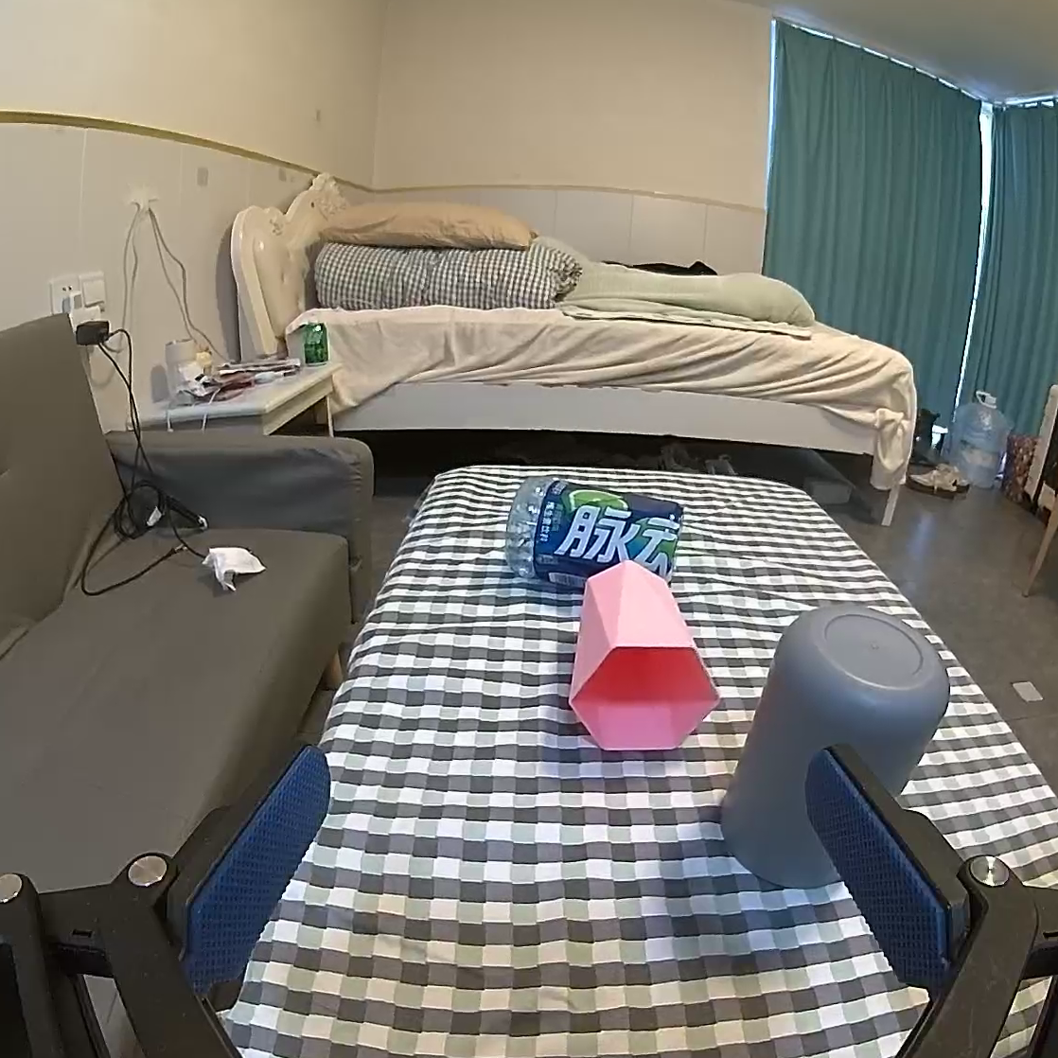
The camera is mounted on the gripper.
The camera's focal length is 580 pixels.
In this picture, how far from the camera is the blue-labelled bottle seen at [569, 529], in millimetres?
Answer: Its depth is about 367 mm.
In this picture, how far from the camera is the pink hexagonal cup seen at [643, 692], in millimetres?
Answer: Its depth is about 257 mm.
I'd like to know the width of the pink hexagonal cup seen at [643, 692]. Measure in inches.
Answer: 2.3 in
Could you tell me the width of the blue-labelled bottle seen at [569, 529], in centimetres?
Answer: 6.5 cm wide.
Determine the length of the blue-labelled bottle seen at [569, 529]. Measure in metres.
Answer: About 0.109 m, I think.
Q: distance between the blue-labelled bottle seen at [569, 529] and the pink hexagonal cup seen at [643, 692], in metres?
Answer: They're about 0.141 m apart.
